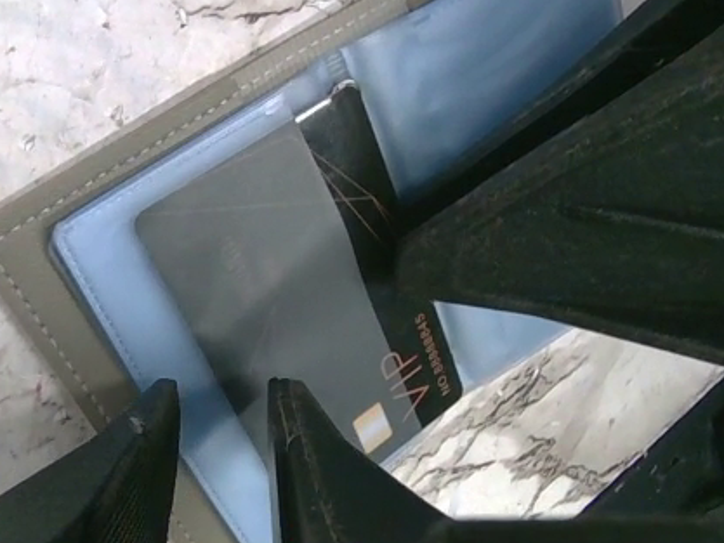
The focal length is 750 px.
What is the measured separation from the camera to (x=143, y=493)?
0.097 metres

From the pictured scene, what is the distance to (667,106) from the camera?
0.131 metres

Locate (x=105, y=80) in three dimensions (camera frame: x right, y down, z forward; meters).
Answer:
(-0.047, -0.035, 0.132)

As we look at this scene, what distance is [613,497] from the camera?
0.884 ft

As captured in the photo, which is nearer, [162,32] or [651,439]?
[162,32]

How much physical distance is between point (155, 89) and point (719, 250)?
10.9cm

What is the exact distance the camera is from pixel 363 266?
168mm

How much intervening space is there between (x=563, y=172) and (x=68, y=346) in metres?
0.097

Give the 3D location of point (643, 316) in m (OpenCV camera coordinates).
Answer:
(0.054, 0.009, 0.153)

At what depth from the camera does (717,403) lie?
0.965ft

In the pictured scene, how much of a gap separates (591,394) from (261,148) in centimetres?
14.6

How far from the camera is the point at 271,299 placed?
0.515 ft

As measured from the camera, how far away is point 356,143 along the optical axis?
16.4 cm

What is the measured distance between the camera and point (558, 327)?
0.699 ft

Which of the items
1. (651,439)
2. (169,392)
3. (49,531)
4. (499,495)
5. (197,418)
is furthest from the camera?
(651,439)

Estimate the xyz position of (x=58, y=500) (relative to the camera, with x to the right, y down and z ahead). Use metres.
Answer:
(-0.034, 0.026, 0.080)

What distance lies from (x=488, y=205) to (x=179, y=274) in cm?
6.1

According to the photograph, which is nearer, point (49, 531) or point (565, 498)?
point (49, 531)

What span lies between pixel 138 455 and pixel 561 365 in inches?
6.40

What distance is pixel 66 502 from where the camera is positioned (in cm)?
7.9

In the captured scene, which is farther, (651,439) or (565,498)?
(651,439)

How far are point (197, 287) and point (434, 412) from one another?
7.6cm

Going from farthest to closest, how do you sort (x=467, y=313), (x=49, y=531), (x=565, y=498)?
(x=565, y=498), (x=467, y=313), (x=49, y=531)
